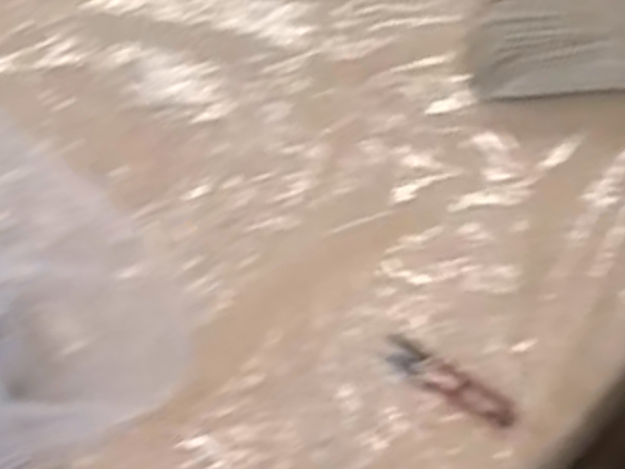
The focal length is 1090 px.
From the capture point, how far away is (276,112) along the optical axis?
0.826 m

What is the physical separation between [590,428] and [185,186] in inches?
13.05

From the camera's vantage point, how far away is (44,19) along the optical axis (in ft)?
2.865

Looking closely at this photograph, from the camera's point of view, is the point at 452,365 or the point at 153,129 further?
the point at 153,129

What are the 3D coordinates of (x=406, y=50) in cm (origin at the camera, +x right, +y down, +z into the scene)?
(7.4, -14.2, 84.8)

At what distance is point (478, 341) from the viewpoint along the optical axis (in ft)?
2.413

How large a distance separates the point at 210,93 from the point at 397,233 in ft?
0.600

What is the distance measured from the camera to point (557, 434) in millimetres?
702

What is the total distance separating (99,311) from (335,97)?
0.241 metres

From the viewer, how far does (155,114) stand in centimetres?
83.1

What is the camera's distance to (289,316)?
747mm

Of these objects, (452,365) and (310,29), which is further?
(310,29)

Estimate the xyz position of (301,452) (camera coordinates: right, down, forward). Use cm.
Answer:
(-0.7, 14.2, 70.6)

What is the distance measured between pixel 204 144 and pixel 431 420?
0.266m

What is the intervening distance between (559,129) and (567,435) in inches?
9.37

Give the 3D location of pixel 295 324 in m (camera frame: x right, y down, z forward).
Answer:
(-0.011, 0.062, 0.745)

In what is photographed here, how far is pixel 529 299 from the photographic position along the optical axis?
74.6 cm

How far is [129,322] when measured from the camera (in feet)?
2.420

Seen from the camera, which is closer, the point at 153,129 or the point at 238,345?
the point at 238,345

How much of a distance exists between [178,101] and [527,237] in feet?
0.920

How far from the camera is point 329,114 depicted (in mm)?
825
